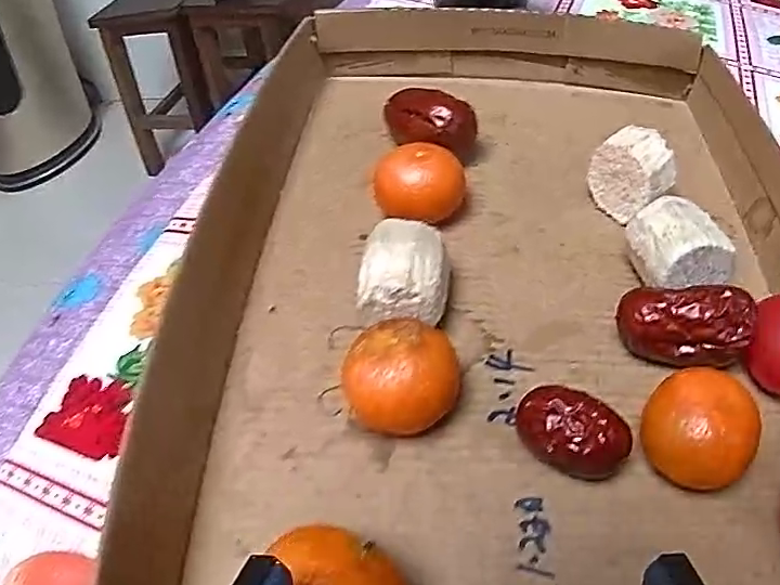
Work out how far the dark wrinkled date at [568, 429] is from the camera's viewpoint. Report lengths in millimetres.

175 mm

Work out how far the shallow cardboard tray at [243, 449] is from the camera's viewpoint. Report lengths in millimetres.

190 mm

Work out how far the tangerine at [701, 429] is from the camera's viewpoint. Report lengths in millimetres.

168 mm

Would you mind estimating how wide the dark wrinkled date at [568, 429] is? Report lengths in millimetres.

22 mm

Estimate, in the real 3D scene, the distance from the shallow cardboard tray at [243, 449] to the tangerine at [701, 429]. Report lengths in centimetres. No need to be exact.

13 cm

